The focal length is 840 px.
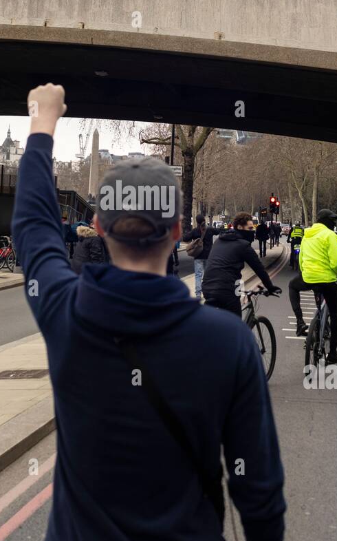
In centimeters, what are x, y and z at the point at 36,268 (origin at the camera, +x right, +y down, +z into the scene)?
(-34, -1, 216)

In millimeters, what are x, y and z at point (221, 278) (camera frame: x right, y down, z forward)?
(579, 85, 9338)

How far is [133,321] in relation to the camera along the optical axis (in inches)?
73.8

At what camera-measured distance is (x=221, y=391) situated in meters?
1.93

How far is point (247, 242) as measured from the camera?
9.64 metres

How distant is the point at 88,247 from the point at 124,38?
1742 centimetres

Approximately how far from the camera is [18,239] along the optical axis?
2.23 m

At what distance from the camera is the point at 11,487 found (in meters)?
5.85

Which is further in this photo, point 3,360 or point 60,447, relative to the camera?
point 3,360

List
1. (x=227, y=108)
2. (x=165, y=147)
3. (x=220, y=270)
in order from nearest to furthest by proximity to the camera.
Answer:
(x=220, y=270), (x=227, y=108), (x=165, y=147)

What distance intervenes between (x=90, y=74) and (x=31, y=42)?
595 cm

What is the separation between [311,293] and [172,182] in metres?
23.7

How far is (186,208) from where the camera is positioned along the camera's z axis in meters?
51.8

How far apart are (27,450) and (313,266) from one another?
15.2 ft

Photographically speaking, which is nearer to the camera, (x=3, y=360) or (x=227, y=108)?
(x=3, y=360)

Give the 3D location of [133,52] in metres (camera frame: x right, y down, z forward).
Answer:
(-1.17, -7.33, 28.10)

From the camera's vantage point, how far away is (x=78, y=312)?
195cm

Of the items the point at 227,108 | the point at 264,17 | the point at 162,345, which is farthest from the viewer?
the point at 227,108

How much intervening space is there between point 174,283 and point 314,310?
59.4 feet

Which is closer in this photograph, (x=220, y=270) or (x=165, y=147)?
(x=220, y=270)

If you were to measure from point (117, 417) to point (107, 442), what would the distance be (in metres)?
0.07

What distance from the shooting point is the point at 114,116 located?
44964mm

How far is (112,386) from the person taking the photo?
6.30 feet
